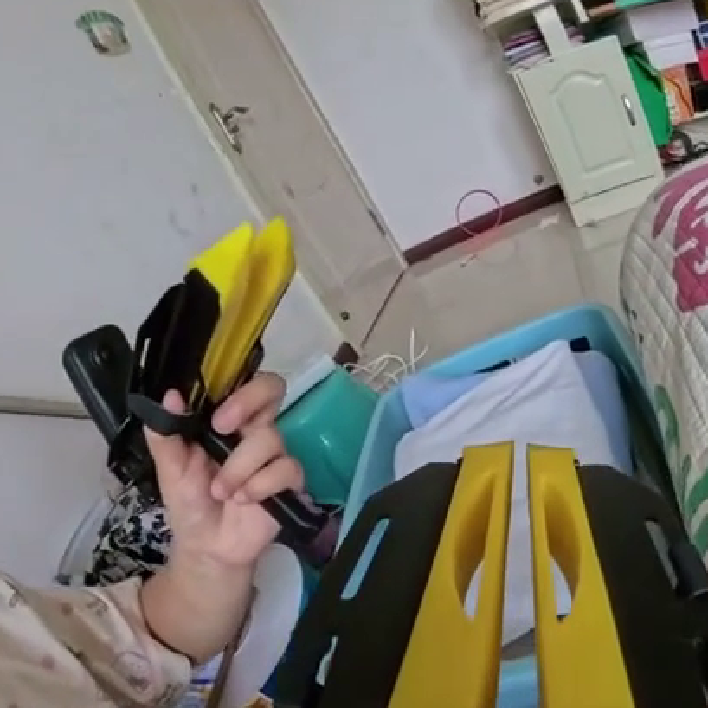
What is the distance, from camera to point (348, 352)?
10.567 feet

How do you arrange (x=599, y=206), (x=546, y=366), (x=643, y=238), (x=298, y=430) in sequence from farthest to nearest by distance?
(x=599, y=206), (x=298, y=430), (x=546, y=366), (x=643, y=238)

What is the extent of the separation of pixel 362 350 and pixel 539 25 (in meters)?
2.502

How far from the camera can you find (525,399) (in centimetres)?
95.9

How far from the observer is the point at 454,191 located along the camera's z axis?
433.5 cm

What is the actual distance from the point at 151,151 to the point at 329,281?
1.481 meters

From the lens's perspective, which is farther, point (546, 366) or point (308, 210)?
point (308, 210)

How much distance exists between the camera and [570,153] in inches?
120.14

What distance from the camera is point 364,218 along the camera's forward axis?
4285 millimetres

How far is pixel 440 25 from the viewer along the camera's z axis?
3.674m

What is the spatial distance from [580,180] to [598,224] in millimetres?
336

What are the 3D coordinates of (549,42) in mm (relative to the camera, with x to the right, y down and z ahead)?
(1108, -2132, 2811)

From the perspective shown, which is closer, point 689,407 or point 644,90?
point 689,407

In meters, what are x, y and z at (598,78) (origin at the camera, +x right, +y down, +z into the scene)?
(1.435, -1.901, 2.767)

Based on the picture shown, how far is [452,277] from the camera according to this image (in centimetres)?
380.2

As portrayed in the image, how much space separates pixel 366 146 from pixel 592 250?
2357mm

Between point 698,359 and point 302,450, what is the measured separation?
1.594 m

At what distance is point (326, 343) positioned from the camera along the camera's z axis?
3.182 metres

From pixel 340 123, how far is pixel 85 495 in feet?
12.124

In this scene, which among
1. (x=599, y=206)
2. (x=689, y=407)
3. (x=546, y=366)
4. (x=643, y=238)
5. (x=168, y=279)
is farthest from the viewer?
(x=599, y=206)

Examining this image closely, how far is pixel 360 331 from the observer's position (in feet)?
11.905

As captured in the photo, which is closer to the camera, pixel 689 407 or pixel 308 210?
pixel 689 407

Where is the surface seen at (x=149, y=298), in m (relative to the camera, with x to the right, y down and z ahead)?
(-0.955, -0.278, 2.282)
